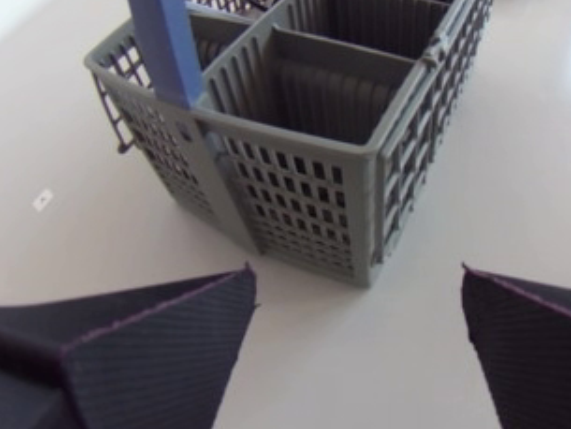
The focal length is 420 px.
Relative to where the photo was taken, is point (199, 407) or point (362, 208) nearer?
point (199, 407)

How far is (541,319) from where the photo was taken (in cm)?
6.2

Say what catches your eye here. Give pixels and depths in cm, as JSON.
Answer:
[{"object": "basket", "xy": [321, 88], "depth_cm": 18.1}]

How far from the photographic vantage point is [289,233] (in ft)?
0.642

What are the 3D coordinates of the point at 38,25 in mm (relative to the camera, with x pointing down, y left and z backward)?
(-250, 366, -489)

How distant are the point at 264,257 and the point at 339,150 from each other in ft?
0.426

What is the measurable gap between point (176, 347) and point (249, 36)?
135 mm

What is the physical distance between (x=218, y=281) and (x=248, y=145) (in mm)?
68

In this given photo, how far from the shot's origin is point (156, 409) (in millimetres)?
62

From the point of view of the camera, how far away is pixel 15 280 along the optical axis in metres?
0.265

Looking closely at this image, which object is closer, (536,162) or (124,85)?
(124,85)

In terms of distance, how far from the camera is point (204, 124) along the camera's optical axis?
146mm

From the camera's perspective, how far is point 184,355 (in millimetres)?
72

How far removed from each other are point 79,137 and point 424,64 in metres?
0.300

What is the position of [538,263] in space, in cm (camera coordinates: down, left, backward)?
(3.1, -14.0, -20.8)

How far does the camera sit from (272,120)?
7.84 inches

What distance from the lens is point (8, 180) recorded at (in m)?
0.323

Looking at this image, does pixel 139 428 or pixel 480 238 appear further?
pixel 480 238
